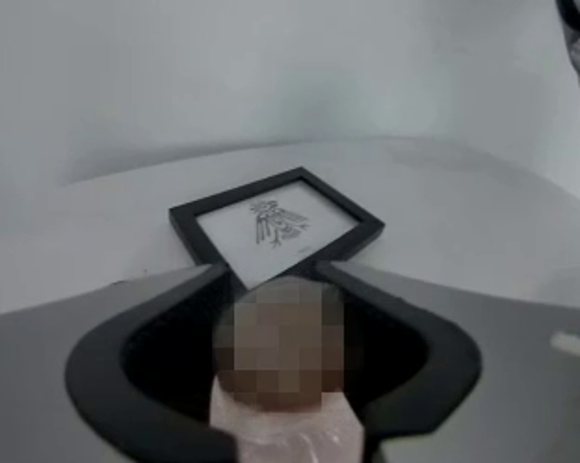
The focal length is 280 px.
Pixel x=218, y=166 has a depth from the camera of 368 mm.
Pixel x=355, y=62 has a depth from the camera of 377 mm.
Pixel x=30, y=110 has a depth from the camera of 388 mm.
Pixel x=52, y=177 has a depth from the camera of 498 mm.
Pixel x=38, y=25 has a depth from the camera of 283 mm.
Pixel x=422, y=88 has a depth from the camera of 414 mm.
